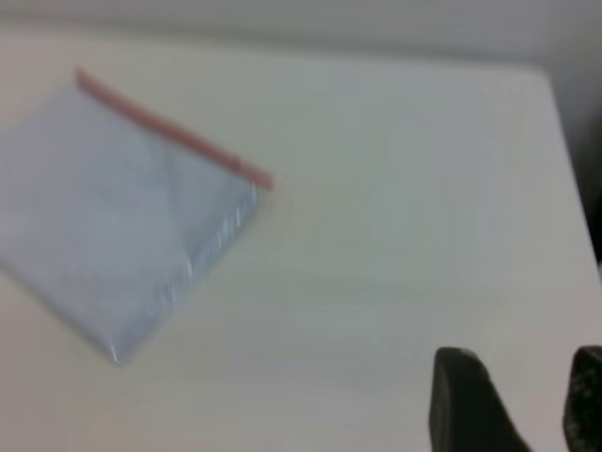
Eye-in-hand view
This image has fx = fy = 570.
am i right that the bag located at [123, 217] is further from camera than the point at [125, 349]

yes

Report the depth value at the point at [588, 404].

118 mm

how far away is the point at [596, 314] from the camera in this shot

539 mm

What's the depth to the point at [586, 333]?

528 mm

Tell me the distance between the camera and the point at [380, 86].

706 mm

